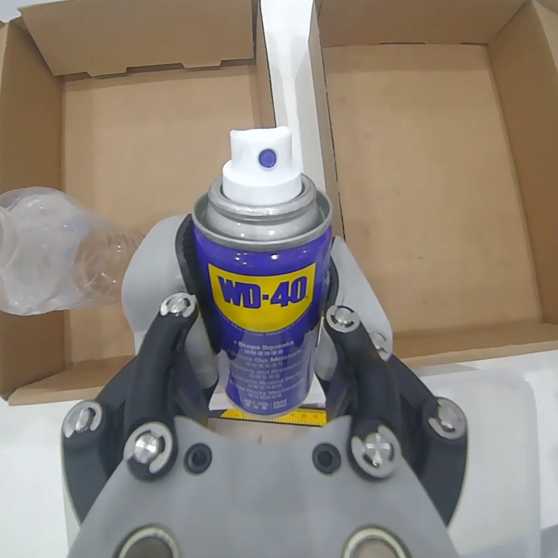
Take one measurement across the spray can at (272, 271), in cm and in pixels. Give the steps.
True size ≈ 4.4 cm
Opposite edges: (200, 277), (329, 268)
Size in pixels = sqrt((329 - 200)^2 + (277 - 268)^2) = 129 px
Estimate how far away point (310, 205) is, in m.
0.093
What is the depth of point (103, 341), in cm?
27.3
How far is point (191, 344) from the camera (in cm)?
9.4
